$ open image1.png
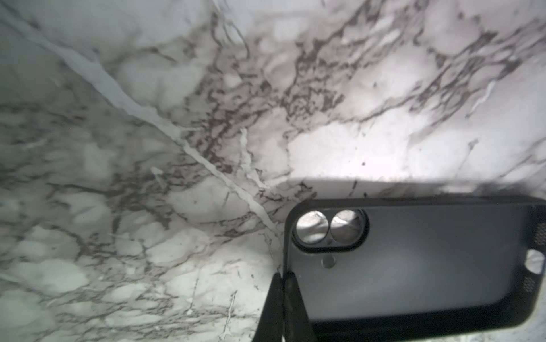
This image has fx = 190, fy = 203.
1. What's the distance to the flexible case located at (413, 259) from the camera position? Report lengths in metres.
about 0.112 metres
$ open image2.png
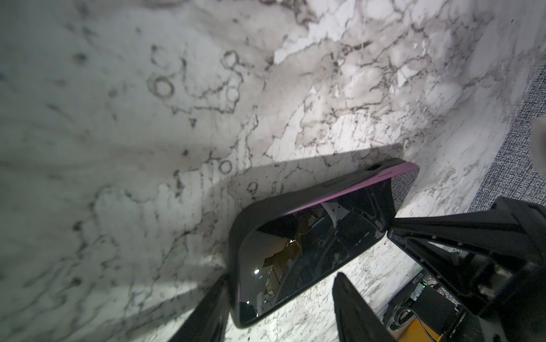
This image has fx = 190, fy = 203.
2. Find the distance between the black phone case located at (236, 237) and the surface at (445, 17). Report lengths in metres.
about 0.179 metres
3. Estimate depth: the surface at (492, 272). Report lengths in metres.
about 0.132 metres
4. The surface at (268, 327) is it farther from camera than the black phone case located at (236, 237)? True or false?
true
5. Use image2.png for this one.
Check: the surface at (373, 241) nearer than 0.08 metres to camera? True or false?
false
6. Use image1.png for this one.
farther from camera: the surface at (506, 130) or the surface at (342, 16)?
the surface at (506, 130)
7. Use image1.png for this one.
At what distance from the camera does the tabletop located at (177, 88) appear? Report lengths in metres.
about 0.072 metres
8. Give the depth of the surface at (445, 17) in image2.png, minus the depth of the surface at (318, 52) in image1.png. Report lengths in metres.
0.051 metres
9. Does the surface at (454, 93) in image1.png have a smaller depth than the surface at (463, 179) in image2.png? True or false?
true
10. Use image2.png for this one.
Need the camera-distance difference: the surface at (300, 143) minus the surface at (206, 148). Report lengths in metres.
about 0.024 metres
